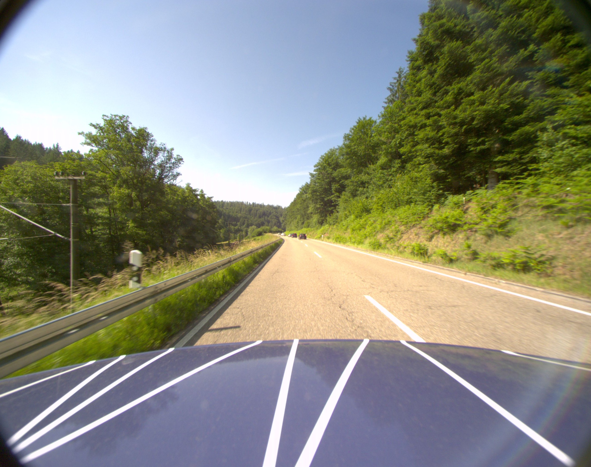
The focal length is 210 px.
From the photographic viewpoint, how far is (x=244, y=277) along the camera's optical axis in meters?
7.91

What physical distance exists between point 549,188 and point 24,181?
4453 cm

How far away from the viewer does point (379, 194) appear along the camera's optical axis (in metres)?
24.5

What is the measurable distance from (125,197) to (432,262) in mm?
48283

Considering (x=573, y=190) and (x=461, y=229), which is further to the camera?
(x=461, y=229)

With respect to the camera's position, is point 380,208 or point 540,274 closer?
point 540,274

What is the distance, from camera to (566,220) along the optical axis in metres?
5.87

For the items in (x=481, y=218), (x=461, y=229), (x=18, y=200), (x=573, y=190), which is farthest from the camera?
(x=18, y=200)

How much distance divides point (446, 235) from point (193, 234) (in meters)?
60.0

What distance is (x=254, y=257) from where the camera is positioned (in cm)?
1151

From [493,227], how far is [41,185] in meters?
41.5

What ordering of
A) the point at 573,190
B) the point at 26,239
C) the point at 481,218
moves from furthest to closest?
the point at 26,239 > the point at 481,218 > the point at 573,190

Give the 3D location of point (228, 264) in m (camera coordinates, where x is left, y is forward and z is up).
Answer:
(2.45, 7.45, -1.04)

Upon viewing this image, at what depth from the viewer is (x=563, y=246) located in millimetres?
5402

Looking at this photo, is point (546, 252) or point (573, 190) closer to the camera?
point (546, 252)

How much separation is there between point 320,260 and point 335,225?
107ft

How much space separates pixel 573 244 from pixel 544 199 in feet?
7.56

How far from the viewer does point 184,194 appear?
62.6 metres

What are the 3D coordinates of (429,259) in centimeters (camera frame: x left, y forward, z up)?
(-618, 966, -110)

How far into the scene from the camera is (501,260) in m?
6.37

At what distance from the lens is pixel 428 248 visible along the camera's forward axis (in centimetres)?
1033

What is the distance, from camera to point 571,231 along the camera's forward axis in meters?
5.53

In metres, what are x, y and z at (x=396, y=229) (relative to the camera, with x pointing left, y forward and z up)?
(-6.73, 14.03, 0.46)
